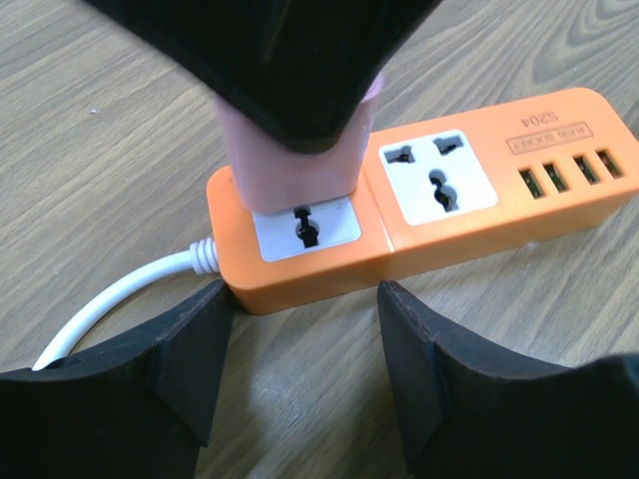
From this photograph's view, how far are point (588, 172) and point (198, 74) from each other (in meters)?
0.144

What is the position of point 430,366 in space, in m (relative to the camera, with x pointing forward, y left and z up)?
(0.080, -0.022, -0.025)

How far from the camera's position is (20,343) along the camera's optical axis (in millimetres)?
146

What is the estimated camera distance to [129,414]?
2.61 inches

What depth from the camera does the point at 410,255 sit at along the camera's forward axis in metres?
0.136

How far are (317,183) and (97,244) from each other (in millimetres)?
104

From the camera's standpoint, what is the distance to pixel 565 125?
0.483ft

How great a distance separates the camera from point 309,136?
0.281 ft

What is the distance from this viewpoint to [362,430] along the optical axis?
0.133m

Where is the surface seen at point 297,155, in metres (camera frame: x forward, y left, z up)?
(0.103, 0.007, 0.024)

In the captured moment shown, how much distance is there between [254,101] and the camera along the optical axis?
2.79 inches

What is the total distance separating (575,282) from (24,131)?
10.06 inches

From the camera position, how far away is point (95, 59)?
204 millimetres

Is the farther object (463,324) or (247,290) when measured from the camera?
(463,324)

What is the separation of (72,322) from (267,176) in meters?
0.098

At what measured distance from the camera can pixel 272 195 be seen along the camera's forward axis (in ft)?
0.387

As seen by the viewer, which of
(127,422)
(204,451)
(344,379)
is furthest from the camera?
(344,379)

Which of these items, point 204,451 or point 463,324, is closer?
point 204,451

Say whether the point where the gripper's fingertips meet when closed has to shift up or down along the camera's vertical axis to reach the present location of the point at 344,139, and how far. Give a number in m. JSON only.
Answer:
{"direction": "up", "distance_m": 0.044}

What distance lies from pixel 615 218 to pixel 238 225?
0.157 meters

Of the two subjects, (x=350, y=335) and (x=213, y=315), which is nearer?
(x=213, y=315)

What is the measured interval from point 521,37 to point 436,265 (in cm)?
14.7

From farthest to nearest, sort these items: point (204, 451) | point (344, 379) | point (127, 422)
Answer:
1. point (344, 379)
2. point (204, 451)
3. point (127, 422)

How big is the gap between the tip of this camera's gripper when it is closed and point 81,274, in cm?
9.2

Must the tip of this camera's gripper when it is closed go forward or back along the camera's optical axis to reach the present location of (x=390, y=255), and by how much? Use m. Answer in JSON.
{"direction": "back", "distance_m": 0.019}

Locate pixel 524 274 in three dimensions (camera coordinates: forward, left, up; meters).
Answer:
(0.155, -0.081, -0.012)

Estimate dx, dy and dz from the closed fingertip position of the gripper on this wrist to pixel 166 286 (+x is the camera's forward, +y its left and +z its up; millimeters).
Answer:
(5, 56, 0)
